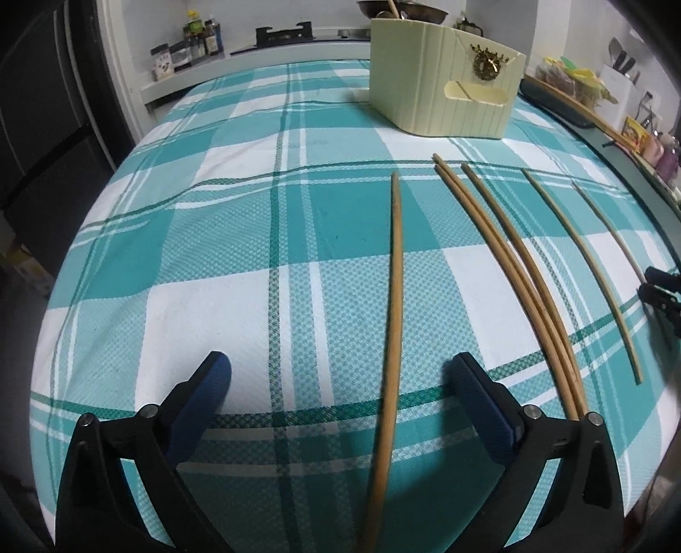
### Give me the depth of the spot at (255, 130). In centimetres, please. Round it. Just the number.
24

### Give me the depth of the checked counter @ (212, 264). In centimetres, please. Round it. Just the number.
14

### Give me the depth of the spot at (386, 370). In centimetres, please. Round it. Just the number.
11

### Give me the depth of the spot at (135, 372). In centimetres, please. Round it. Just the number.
10

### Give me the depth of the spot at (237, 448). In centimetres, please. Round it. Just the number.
9

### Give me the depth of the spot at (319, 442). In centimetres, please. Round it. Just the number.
9

